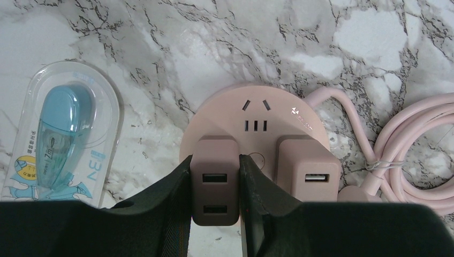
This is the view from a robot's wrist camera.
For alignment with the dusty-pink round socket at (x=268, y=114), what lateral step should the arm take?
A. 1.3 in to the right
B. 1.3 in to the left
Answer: A
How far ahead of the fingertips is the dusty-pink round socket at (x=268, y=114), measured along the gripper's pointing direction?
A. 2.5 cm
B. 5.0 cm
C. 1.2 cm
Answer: A
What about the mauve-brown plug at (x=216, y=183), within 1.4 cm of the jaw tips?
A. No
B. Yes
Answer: A
